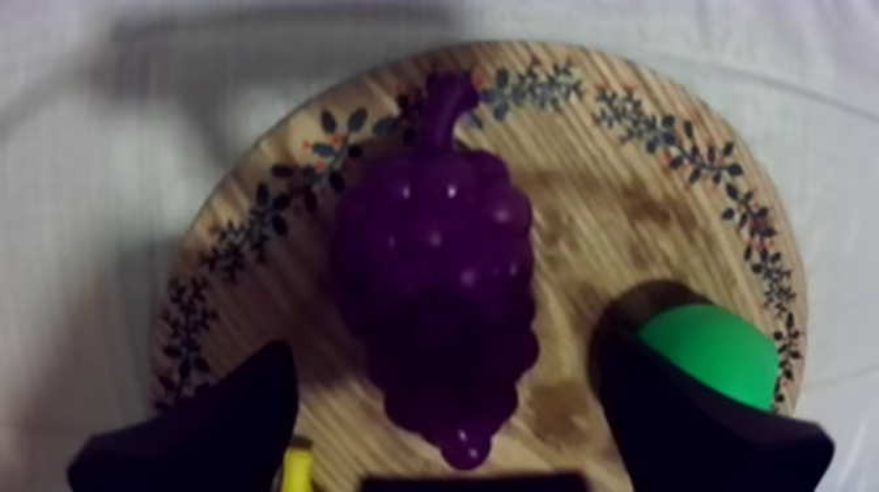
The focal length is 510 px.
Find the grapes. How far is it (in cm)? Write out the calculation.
Pixel: (438, 295)
Endpoints: (334, 276), (533, 268)
Size in the image = √((533 - 334)² + (276 - 268)²) = 199 px
Actual size ≈ 6.2 cm
Depth = focal length · actual size / size in the image = 510 · 6.2 / 199 = 15.9 cm
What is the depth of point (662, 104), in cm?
19.1
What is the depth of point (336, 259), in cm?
15.9
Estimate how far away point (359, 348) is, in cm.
19.6
